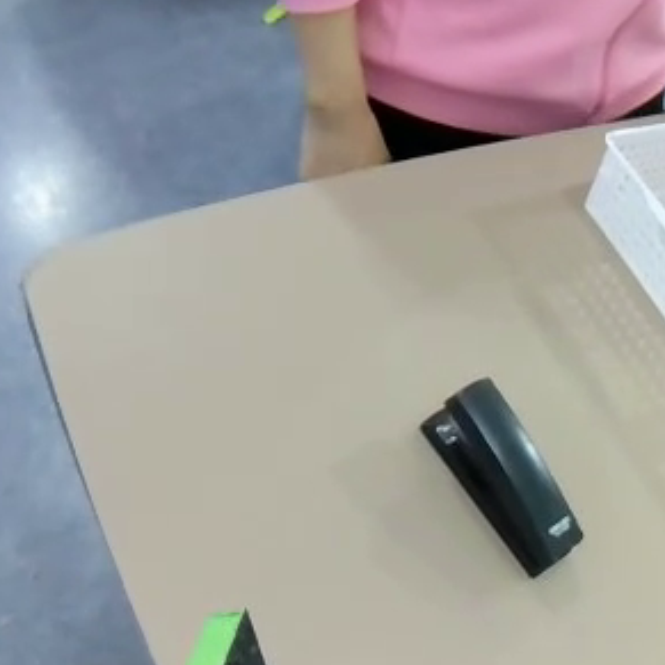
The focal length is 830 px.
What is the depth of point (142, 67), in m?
1.898
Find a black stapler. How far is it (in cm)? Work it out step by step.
Pixel: (481, 439)
Opposite edges: (452, 398), (562, 556)
Size in pixels = √((562 − 452)² + (556 − 398)²) = 193 px
Physical size ≈ 11.1 cm
Depth = focal length × physical size ÷ size in pixels = 830 × 11.1 ÷ 193 = 47.7 cm
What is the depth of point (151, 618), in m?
0.419
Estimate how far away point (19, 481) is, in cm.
130.6
